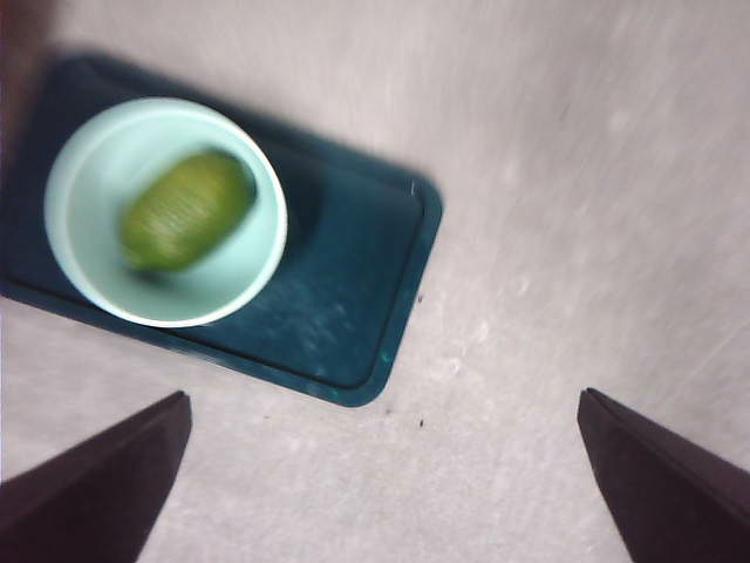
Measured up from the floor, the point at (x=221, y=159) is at 4.6 centimeters.
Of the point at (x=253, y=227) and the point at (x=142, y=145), the point at (x=253, y=227) is lower.
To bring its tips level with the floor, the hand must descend 23.2 centimeters.
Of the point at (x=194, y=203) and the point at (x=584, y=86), the point at (x=584, y=86) is lower.
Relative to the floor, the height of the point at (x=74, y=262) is 5.8 centimeters.
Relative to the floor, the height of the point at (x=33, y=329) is 0.0 centimeters.
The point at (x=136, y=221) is 4.9 centimeters above the floor.
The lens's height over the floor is 35.5 centimeters.
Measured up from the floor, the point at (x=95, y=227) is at 4.2 centimeters.
